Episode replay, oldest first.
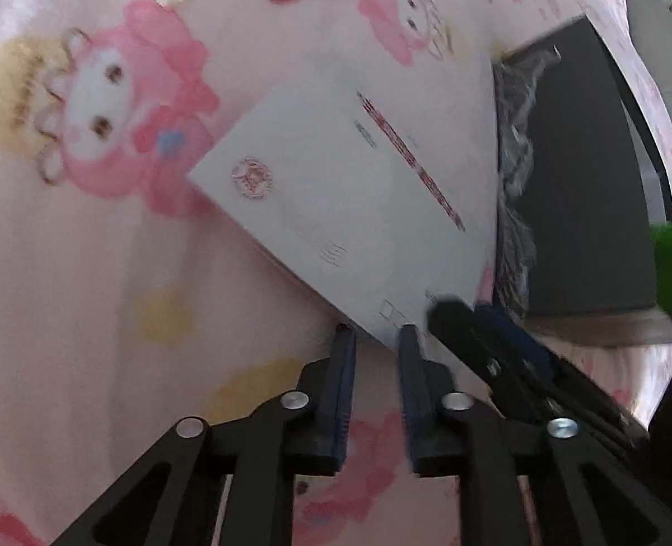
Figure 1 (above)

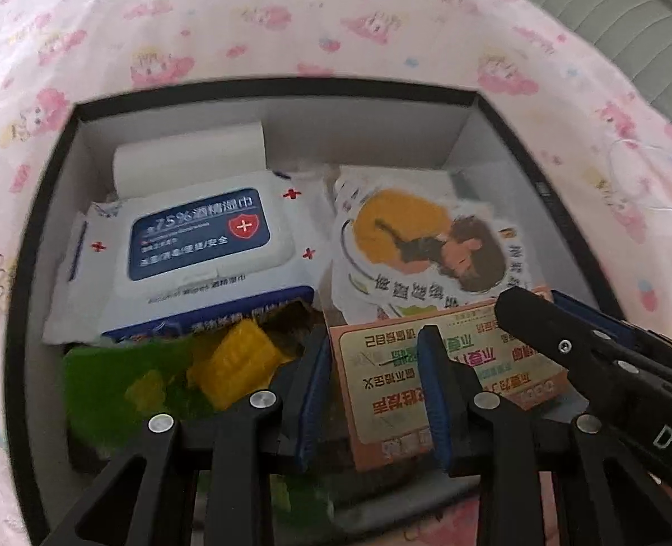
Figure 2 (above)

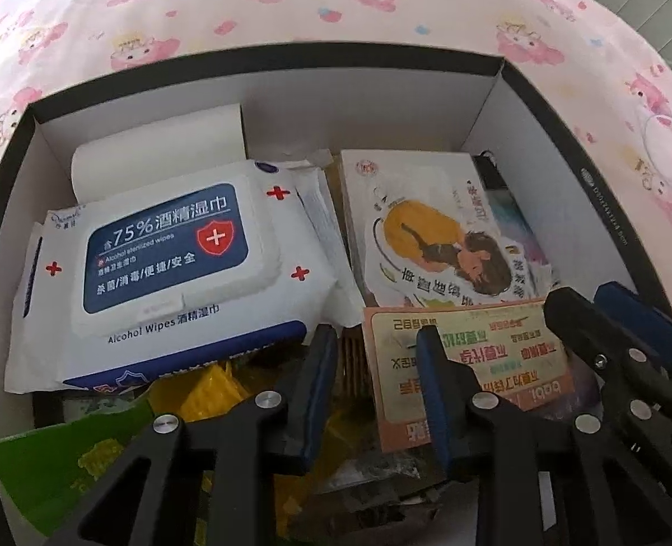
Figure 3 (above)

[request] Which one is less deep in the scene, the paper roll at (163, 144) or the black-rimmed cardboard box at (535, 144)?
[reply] paper roll
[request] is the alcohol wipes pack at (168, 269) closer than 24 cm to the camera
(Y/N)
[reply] Y
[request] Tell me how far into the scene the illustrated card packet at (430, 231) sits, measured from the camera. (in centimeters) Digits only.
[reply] 16.2
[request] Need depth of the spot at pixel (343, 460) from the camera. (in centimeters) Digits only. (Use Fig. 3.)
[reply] 12.0
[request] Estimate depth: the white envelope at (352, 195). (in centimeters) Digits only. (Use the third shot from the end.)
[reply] 13.2
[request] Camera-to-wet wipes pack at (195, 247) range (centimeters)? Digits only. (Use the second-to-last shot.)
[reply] 15.7
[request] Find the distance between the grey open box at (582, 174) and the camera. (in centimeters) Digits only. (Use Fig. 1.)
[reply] 15.9
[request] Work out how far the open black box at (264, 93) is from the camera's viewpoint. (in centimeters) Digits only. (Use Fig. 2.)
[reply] 19.2
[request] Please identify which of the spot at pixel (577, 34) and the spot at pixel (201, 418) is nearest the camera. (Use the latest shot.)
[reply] spot at pixel (201, 418)
